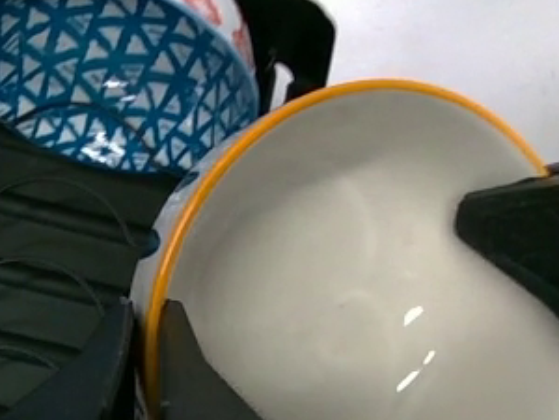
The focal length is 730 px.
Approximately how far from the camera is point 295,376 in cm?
19.6

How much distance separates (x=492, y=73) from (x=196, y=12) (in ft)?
0.88

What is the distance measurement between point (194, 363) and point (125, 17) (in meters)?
0.22

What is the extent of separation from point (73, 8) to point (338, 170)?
6.16 inches

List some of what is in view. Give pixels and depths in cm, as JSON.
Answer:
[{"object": "blue-and-red patterned bowl", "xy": [99, 36], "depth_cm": 30.1}]

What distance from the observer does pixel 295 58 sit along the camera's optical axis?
322mm

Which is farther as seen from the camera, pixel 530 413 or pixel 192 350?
pixel 530 413

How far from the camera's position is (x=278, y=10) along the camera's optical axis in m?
0.30

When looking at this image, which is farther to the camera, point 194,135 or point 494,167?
point 194,135

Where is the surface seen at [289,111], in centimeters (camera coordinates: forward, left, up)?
(15.1, -0.2, 2.0)

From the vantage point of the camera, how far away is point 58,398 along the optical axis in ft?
0.29

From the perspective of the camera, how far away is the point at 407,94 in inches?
6.51

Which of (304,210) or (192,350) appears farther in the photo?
(304,210)

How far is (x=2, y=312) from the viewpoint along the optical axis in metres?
0.30

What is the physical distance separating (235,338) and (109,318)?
6.3cm

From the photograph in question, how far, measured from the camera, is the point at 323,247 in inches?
7.84

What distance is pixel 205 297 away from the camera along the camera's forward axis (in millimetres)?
179

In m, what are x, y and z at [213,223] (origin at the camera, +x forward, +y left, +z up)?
(0.172, 0.016, -0.003)
